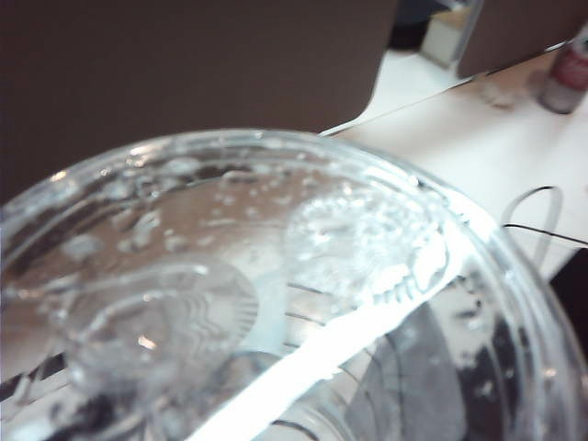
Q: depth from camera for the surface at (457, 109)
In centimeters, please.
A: Depth: 69.3 cm.
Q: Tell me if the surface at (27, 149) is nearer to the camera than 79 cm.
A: Yes.
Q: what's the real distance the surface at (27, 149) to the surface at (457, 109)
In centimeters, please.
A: My estimate is 60.8 cm.
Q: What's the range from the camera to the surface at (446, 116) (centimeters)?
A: 67.4 cm.
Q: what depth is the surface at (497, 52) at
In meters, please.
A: 0.750 m from the camera.
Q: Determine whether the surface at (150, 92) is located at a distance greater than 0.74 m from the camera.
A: No.
